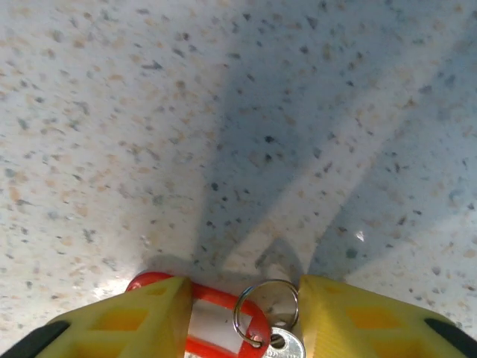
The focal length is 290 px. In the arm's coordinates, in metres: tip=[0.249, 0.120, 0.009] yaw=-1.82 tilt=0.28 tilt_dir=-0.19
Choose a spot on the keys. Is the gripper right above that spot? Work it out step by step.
Keys: at (217, 314)
Going straight down, the gripper lands at: (243, 289)
Gap right in the image: about -0.009 m
Gap up in the image: about -0.009 m
Image right, in the arm's axes = (cos(yaw), sin(yaw)) = (cos(-1.82), sin(-1.82)) = (-0.247, -0.969)
Image up, in the arm's axes = (-sin(yaw), cos(yaw)) = (0.969, -0.247)
Move = gap right * image right + gap up * image up = -0.009 * (-0.247, -0.969) + (-0.009) * (0.969, -0.247) = (-0.006, 0.011) m
New position = tip + move = (0.249, 0.120) + (-0.006, 0.011) = (0.243, 0.131) m
Distance to move = sqrt((-0.006)^2 + 0.011^2) = 0.013 m
Lined up (within 0.02 m)? 0.013 < 0.02, so yes
